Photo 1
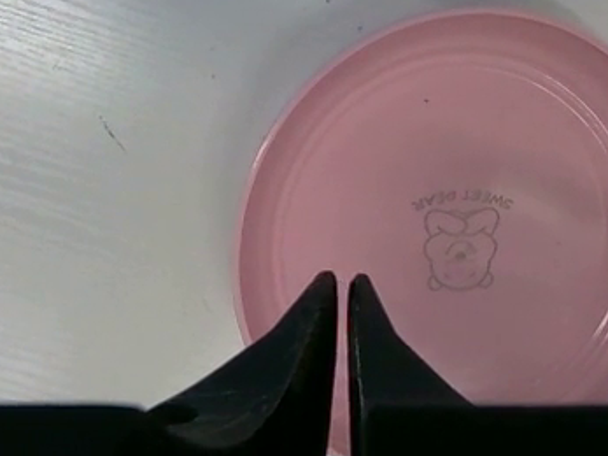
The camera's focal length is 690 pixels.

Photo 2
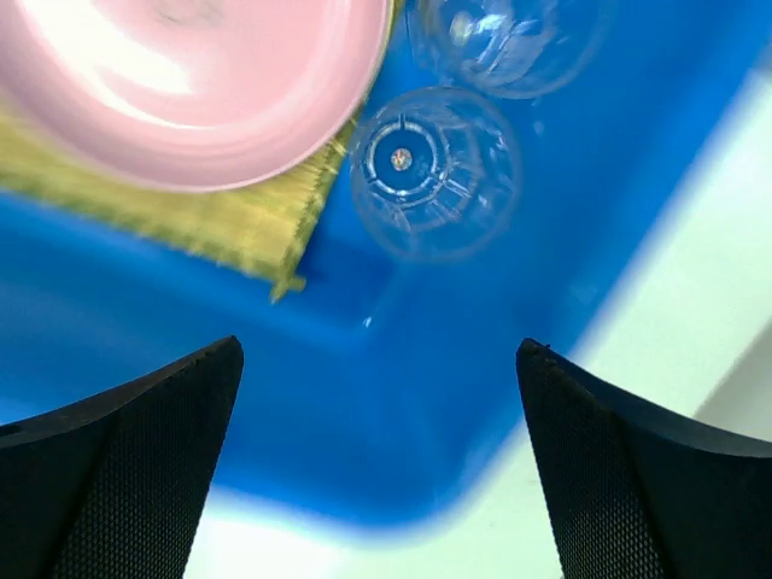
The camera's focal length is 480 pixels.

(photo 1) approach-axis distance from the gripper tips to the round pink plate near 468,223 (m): 0.10
